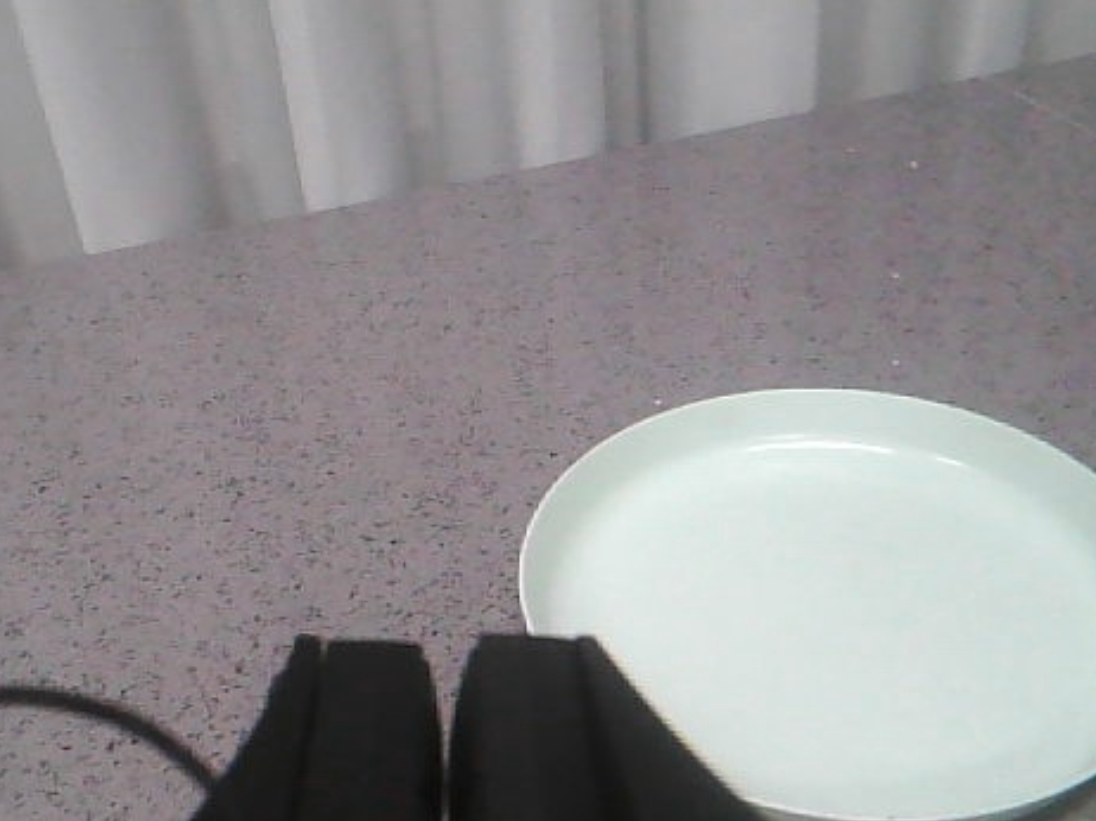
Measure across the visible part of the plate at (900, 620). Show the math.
True size ≈ 17.9 cm
Opposite edges: (644, 420), (1095, 774)
Apparent size = √((1095 − 644)² + (774 − 420)²) = 573 px
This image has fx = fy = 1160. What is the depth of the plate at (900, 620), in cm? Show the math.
Depth = focal length × true size ÷ apparent size = 1160 × 17.9 ÷ 573 = 36.2 cm
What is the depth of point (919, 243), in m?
0.540
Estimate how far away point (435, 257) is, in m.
0.592
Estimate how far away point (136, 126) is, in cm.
62.9
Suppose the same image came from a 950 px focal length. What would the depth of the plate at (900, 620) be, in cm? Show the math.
Depth = focal length × true size ÷ apparent size = 950 × 17.9 ÷ 573 = 29.7 cm
